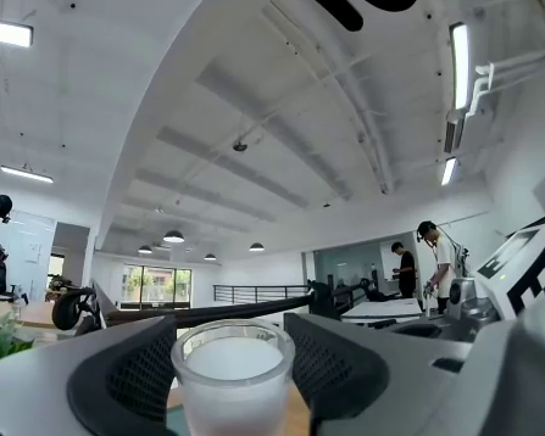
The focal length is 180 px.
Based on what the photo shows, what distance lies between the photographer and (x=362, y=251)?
611.3 cm

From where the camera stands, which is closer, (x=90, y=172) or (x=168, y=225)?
(x=90, y=172)

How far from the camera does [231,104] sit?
2.35m

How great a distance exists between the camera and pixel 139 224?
18.984 feet

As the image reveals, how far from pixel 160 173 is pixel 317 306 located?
4.38m

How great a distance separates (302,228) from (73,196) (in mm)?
7235

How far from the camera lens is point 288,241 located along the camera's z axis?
696.8cm

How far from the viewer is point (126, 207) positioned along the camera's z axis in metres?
4.75

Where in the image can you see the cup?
[232,401]

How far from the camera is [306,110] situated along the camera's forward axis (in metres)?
2.82

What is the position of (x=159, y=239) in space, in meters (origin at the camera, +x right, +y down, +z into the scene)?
(-4.575, 0.852, 6.541)

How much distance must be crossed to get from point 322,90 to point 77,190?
583.9 centimetres

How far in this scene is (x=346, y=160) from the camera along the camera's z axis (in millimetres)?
4219

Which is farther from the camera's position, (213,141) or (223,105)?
(213,141)

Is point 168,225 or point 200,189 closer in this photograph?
point 200,189

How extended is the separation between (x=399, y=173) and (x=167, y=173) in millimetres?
5945

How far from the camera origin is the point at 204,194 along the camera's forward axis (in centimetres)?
506.3

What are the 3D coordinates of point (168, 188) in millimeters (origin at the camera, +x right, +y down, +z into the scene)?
(-2625, -810, 4225)
